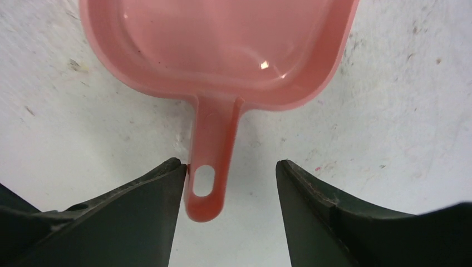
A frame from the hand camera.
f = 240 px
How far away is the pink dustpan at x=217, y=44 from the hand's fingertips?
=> 0.073 m.
